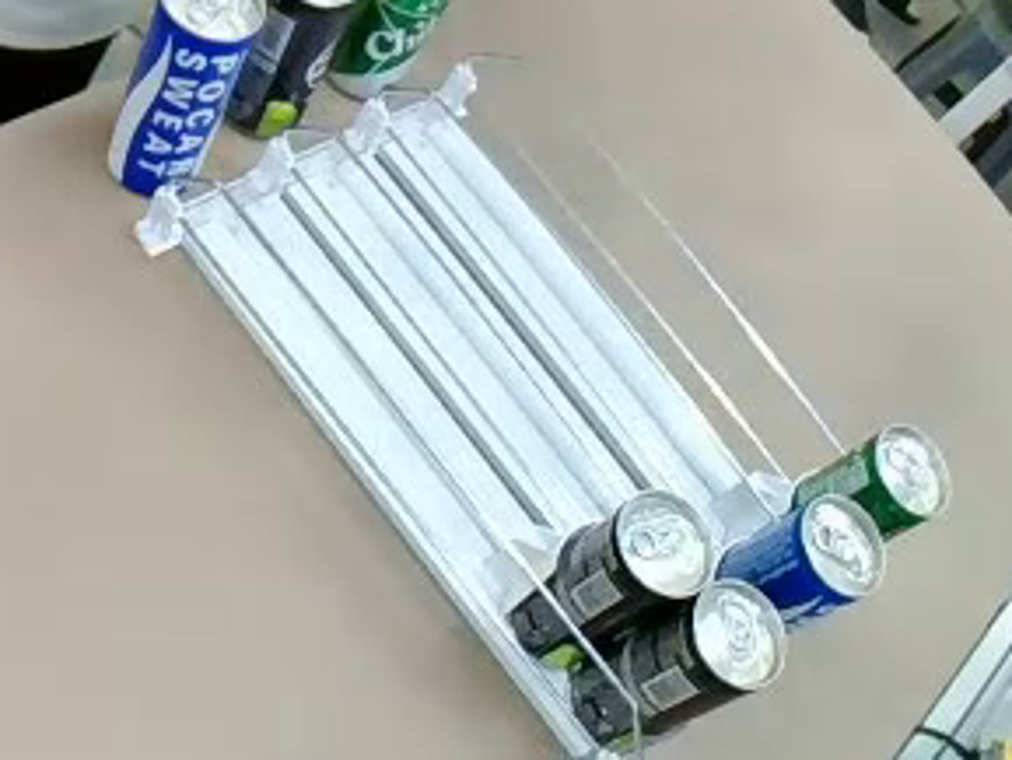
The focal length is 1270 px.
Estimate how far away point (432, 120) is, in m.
0.752
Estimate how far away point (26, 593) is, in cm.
55.9
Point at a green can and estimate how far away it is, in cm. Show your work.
Position in the image: (894, 478)
Opposite edges: (852, 453), (900, 531)
Span in pixels = √((900 − 852)² + (531 − 453)²) = 92 px
Real span ≈ 4.7 cm
Distance from the camera = focal length × real span / span in pixels = 1270 × 4.7 / 92 = 64.9 cm
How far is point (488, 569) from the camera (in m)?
0.656
